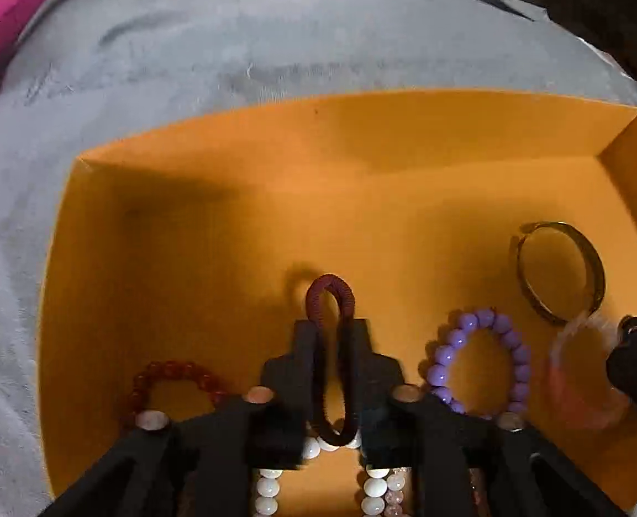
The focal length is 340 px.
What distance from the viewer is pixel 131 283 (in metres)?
0.163

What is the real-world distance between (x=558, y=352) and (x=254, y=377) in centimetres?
14.8

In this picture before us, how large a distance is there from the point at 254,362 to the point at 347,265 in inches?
2.52

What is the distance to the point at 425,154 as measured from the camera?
17.0 centimetres

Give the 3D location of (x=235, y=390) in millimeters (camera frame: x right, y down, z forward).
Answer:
(-36, 58, 138)

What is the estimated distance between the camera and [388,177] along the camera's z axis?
0.182 m

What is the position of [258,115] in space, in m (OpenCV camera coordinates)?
(-0.025, -0.060, 0.132)

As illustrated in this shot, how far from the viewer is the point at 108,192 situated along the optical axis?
146mm

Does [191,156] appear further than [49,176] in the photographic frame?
No

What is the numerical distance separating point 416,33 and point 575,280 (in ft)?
0.845

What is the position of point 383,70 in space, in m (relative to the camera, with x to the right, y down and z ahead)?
(0.050, -0.145, 0.230)

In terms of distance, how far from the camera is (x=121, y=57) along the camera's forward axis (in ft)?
0.770

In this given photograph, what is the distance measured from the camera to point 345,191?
18.1 cm

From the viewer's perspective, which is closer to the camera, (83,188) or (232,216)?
(83,188)

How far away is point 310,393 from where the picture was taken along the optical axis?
0.266 feet

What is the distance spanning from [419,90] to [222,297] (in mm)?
133

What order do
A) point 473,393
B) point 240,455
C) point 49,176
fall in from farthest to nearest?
point 49,176, point 473,393, point 240,455

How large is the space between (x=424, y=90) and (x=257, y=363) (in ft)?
0.469

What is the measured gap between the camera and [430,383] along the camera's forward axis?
5.21 inches

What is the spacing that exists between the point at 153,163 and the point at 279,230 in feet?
0.239

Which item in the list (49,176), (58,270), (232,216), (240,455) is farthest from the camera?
(49,176)

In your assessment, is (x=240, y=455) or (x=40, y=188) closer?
(x=240, y=455)

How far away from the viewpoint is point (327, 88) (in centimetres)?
21.8
